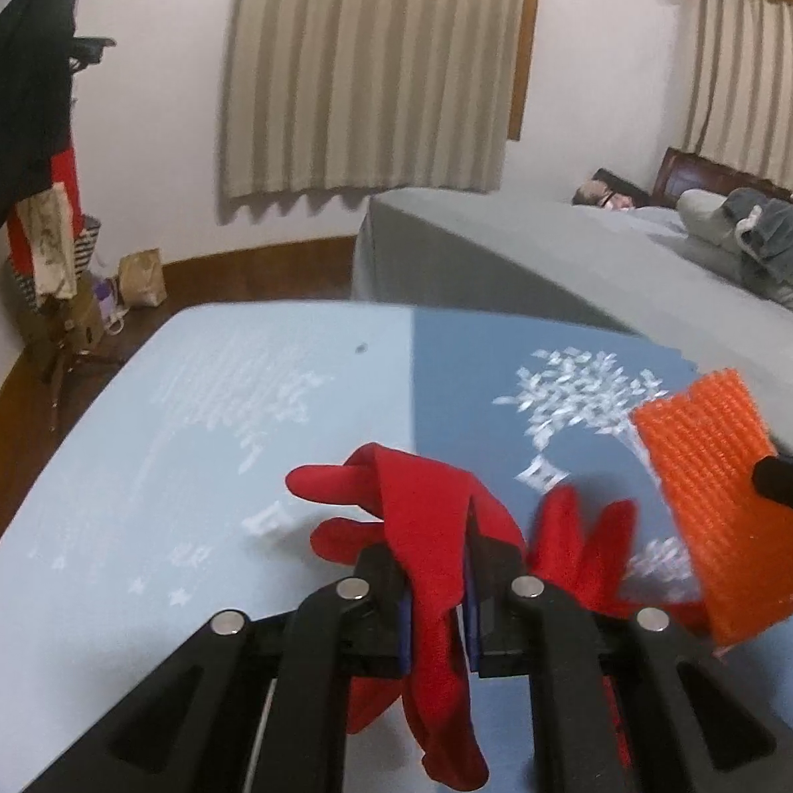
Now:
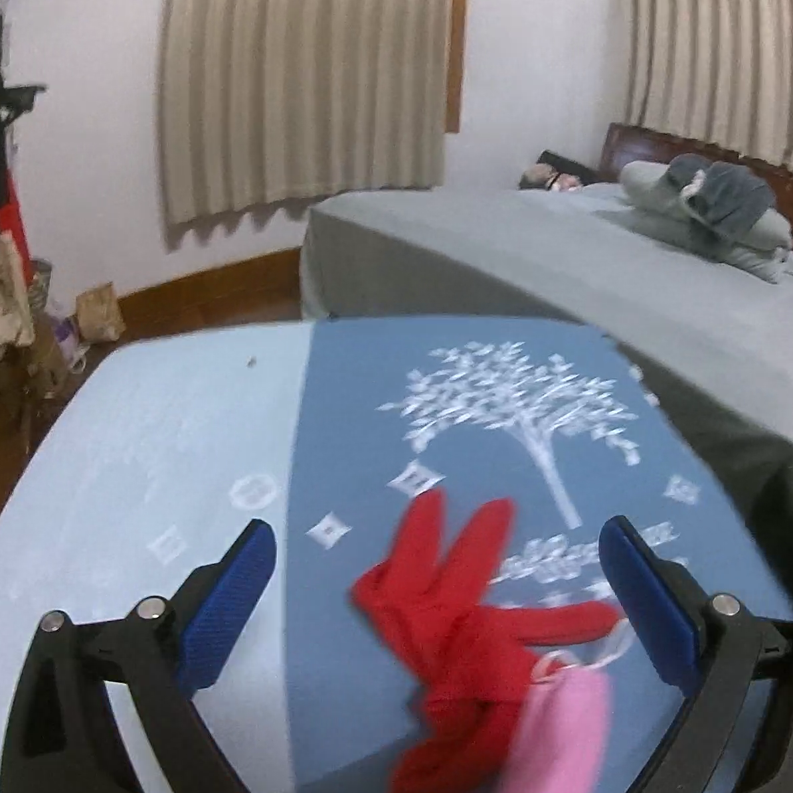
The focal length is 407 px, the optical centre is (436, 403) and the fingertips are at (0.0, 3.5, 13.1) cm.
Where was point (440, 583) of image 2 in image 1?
[583, 576]
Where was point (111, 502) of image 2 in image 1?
[194, 468]
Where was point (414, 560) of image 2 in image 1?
[560, 552]
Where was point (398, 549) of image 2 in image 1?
[542, 541]
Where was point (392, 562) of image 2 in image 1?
[540, 552]
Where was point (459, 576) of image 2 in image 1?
[598, 571]
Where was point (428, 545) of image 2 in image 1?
[569, 539]
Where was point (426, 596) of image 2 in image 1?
[575, 587]
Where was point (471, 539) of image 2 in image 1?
[604, 536]
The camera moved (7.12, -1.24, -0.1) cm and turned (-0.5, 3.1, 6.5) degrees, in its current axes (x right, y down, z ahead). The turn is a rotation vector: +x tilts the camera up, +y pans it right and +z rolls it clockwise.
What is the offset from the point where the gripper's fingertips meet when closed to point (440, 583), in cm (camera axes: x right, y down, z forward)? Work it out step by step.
In image 1: (583, 576)
Lens distortion: too large to triangulate
Depth ≈ 18.7 cm
Right of the camera ≈ 0.2 cm
Down from the camera ≈ 8.9 cm
Offset = (right, down, depth) - fingertips = (0.2, 8.9, 18.7) - (0.0, 3.5, 13.1) = (0.2, 5.4, 5.6) cm
Would closing now pinch that exact spot? no
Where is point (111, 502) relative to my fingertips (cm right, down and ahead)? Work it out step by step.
In image 1: (194, 468)
Lens distortion: too large to triangulate
Depth ≈ 21.1 cm
Right of the camera ≈ -22.8 cm
Down from the camera ≈ 6.9 cm
Offset = (right, down, depth) - fingertips = (-22.8, 6.9, 21.1) - (0.0, 3.5, 13.1) = (-22.8, 3.4, 8.0) cm
Would closing now pinch that exact spot? no
